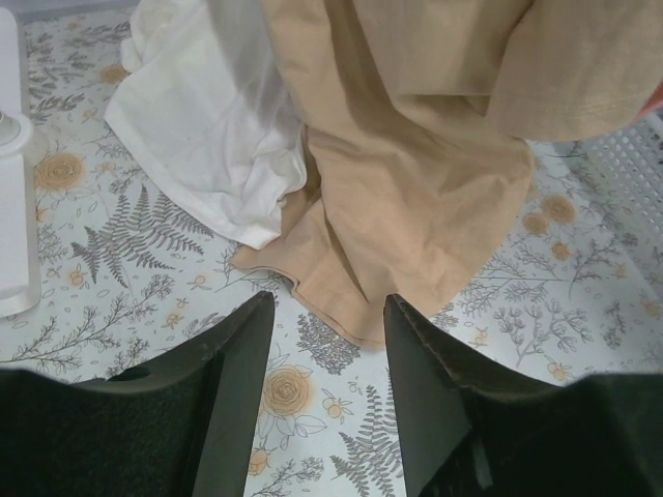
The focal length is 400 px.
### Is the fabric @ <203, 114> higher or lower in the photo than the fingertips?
higher

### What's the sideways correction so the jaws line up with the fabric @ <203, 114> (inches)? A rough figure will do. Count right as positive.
-5

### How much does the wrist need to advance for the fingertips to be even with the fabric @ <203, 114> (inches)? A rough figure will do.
12

